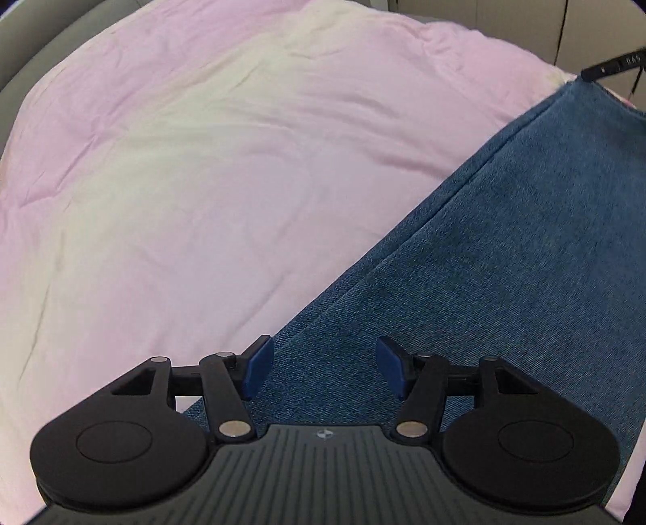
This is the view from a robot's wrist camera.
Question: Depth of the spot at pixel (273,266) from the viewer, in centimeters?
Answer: 20.9 cm

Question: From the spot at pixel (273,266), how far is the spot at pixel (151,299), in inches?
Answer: 4.2 in

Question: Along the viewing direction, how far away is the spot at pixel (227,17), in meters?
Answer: 0.432 m

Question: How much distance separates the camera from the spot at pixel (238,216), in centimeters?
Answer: 23.5 cm

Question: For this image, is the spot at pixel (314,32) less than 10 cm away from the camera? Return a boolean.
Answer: false

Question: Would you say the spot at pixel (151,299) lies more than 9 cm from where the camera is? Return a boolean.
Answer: true

